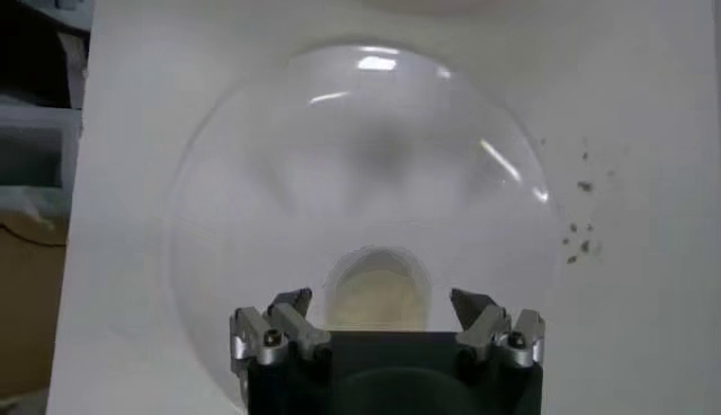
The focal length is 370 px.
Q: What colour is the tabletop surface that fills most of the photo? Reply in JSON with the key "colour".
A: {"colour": "white"}
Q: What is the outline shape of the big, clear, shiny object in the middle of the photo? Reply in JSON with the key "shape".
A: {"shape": "round"}
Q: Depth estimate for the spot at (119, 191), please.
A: Looks like 30.2 cm.
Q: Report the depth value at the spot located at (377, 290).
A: Its depth is about 31.3 cm.
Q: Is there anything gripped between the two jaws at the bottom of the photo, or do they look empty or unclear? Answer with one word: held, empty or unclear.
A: unclear
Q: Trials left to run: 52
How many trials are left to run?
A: 52 trials
